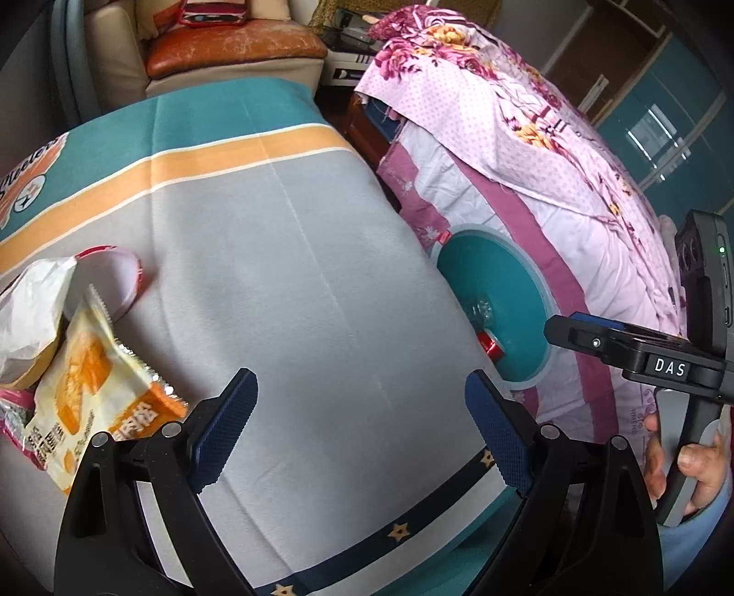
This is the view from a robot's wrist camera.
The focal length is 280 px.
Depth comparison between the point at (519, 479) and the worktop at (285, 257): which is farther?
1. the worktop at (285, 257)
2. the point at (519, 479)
1
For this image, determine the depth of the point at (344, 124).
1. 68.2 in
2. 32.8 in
2
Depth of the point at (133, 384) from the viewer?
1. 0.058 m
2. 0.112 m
2
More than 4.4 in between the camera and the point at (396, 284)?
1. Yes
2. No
1
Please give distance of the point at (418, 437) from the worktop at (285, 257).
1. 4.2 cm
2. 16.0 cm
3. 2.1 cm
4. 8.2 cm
2
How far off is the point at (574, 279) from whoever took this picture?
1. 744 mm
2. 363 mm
2
